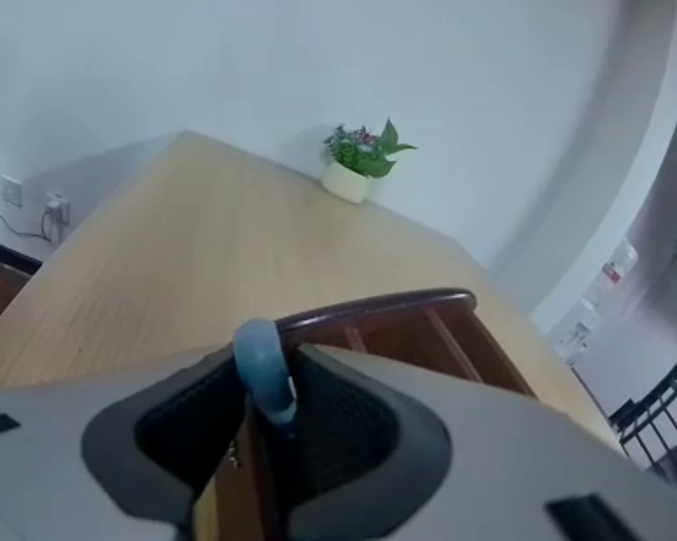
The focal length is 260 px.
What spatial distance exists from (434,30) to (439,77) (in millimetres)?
131

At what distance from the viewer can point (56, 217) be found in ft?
1.694

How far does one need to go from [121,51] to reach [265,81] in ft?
1.222

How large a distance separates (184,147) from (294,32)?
1.255 feet

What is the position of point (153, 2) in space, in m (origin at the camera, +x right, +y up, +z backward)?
(-0.386, 0.590, -0.301)

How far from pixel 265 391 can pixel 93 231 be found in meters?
0.222

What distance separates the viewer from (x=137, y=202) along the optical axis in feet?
0.787

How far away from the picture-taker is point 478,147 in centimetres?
80.3

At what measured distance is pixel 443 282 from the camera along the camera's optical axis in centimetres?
56.8

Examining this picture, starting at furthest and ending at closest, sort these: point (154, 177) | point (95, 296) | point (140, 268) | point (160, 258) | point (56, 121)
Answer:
1. point (56, 121)
2. point (154, 177)
3. point (160, 258)
4. point (140, 268)
5. point (95, 296)

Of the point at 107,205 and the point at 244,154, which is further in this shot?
the point at 244,154

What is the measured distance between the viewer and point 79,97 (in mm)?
365

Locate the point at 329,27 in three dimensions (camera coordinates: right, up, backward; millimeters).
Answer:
(11, 562, -467)

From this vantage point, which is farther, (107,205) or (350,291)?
(350,291)

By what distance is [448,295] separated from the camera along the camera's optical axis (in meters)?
0.159

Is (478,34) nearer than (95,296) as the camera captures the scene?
No

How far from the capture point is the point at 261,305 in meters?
0.246

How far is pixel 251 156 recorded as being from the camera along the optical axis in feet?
1.926

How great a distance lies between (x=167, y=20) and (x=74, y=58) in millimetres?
273

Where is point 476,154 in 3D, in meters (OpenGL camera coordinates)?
(0.479, 0.360, -0.819)

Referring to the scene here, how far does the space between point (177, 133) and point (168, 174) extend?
31.9 centimetres

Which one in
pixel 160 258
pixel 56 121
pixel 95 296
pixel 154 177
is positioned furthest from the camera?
pixel 56 121

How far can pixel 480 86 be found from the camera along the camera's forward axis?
66.8cm
